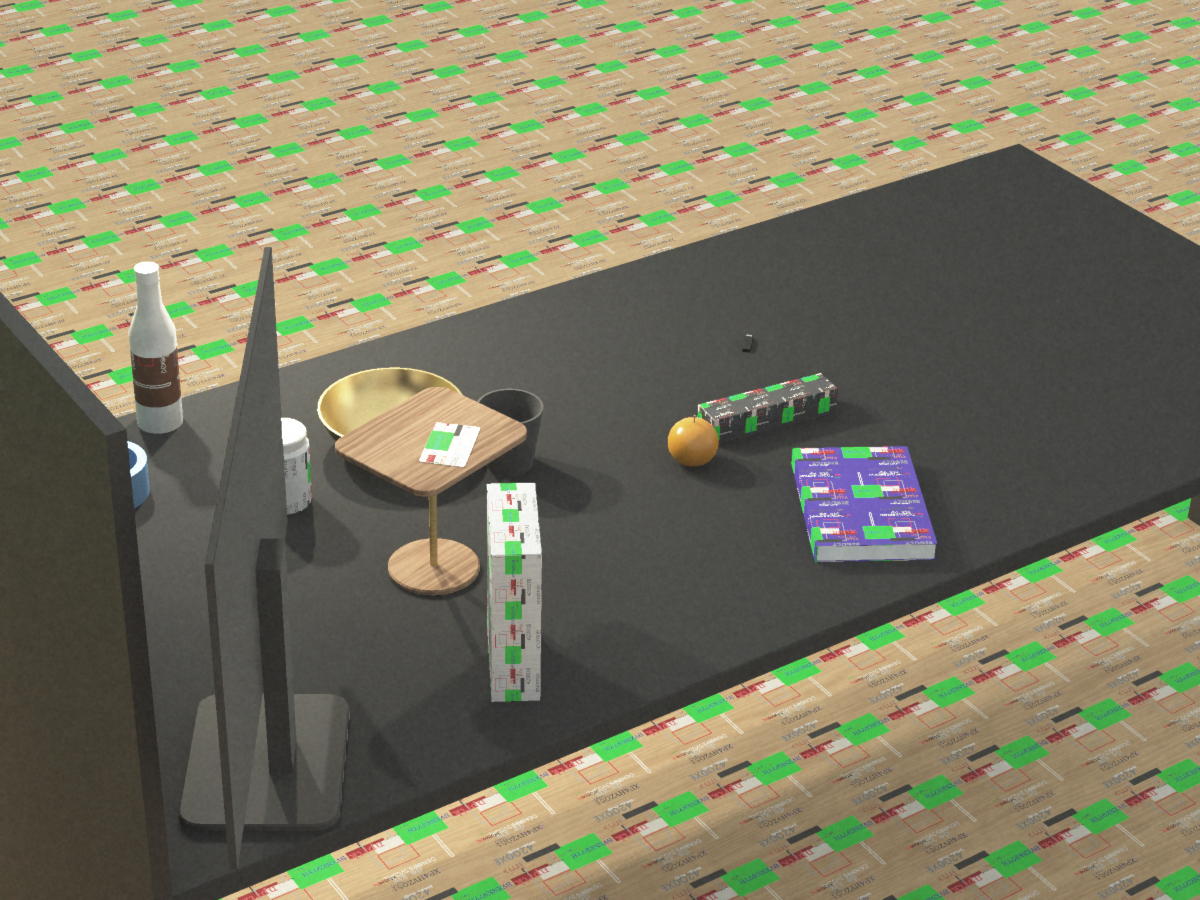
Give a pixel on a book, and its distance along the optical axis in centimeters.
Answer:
[863,504], 307.2 centimeters

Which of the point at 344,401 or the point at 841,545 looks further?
the point at 344,401

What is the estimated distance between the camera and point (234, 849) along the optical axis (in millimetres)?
2348

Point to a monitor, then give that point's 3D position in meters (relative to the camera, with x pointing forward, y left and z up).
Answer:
(258, 636), at (2.540, 0.353, -0.193)

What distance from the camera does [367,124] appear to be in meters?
5.862

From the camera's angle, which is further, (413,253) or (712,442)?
(413,253)

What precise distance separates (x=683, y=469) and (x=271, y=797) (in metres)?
0.803

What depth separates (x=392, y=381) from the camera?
10.669 ft

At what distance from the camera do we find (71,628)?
2.431 meters

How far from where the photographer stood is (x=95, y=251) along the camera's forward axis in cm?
530.8

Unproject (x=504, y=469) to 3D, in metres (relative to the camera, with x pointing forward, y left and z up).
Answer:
(3.144, 0.122, -0.025)

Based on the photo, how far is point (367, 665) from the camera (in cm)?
281.8

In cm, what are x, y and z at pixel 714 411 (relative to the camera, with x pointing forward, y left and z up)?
(321.8, -15.0, 5.0)

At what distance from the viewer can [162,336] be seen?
3.145 meters

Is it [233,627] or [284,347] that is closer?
[233,627]

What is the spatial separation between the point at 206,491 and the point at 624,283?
0.772 m

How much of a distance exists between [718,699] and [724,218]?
1.709 m

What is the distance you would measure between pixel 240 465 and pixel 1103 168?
377.4 centimetres

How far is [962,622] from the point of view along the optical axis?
4.263m
